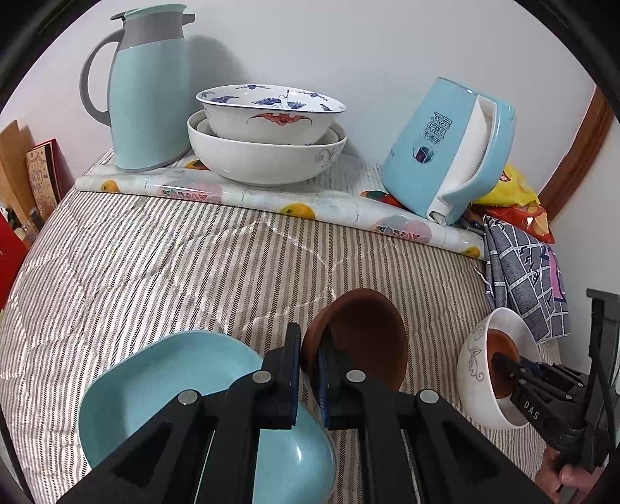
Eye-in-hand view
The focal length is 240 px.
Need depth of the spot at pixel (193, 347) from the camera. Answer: 132 mm
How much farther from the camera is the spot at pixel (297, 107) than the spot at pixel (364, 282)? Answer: 64 mm
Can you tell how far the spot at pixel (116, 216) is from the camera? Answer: 210 mm
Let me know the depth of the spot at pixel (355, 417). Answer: 65 mm
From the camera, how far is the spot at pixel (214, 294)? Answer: 189 mm
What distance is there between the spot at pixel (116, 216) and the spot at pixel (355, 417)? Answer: 300 mm
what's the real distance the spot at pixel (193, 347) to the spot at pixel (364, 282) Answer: 163 mm
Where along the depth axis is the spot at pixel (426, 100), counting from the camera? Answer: 226 mm
